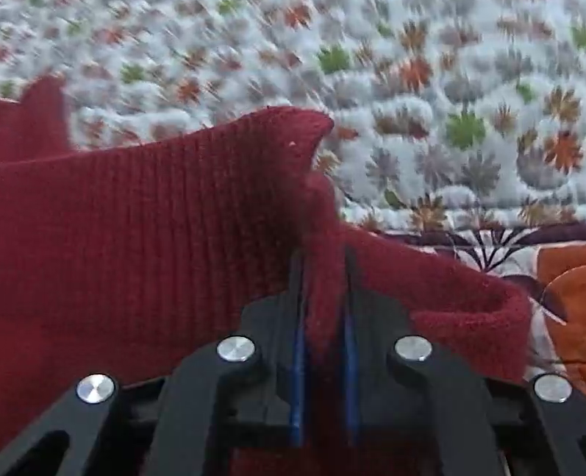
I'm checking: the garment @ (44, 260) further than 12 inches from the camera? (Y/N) N
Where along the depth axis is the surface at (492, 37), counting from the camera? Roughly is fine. approximately 5 inches
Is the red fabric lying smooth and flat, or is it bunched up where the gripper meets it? Bunched up
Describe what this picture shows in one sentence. A dark two-fingered gripper is pinching a piece of dark red knitted fabric that lies on a white bedspread patterned with small flowers and leaves.
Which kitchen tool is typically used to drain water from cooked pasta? A colander
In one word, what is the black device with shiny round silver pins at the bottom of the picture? Gripper
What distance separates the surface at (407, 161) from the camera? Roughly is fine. approximately 5 inches
